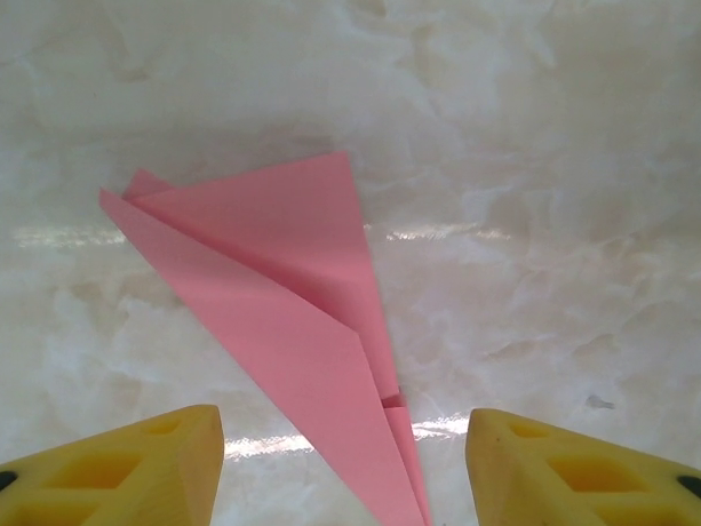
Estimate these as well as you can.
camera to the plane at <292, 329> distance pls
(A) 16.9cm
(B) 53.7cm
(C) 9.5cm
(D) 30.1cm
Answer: (A) 16.9cm
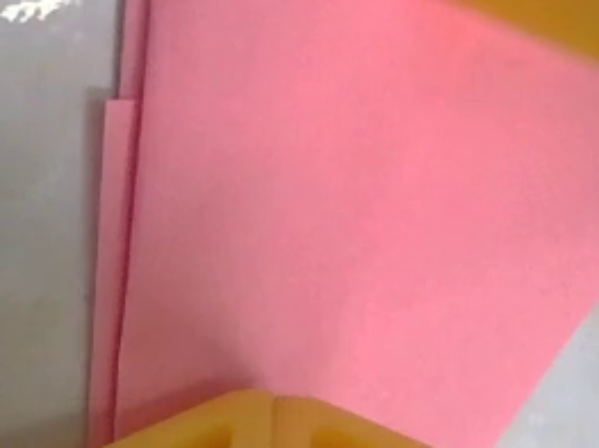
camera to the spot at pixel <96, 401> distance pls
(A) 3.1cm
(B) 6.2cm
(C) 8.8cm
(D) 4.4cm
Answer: (C) 8.8cm
